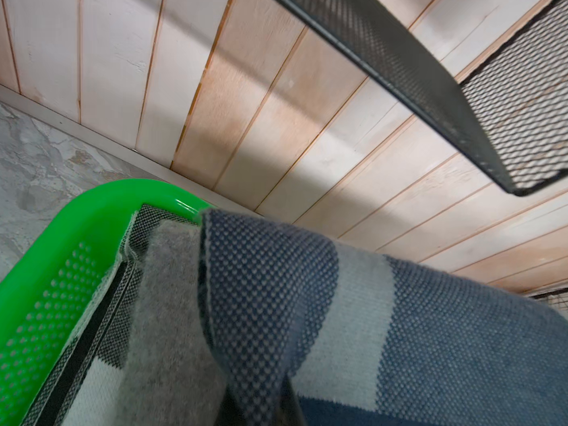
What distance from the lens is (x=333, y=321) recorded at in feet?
0.32

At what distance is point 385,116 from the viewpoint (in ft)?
0.95

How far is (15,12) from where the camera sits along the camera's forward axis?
23.3 centimetres

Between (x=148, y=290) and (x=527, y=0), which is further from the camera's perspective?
(x=527, y=0)

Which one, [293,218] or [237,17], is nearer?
[237,17]

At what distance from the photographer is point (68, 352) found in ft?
0.55

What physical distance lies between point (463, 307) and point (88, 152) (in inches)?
14.28

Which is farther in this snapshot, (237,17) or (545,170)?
(237,17)

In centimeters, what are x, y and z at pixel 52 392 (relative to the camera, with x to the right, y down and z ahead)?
(-14.7, 10.6, 15.4)

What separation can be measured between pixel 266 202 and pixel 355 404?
30.5cm

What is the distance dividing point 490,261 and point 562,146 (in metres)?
0.37

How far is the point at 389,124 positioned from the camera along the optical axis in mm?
295

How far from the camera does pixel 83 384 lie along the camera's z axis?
16.0 centimetres

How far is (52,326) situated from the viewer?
0.551 feet

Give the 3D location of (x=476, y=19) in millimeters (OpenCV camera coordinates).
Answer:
(144, -137, 225)

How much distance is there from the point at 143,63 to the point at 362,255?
275 millimetres

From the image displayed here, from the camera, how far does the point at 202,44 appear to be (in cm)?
24.6

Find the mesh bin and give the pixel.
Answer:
(547, 101)
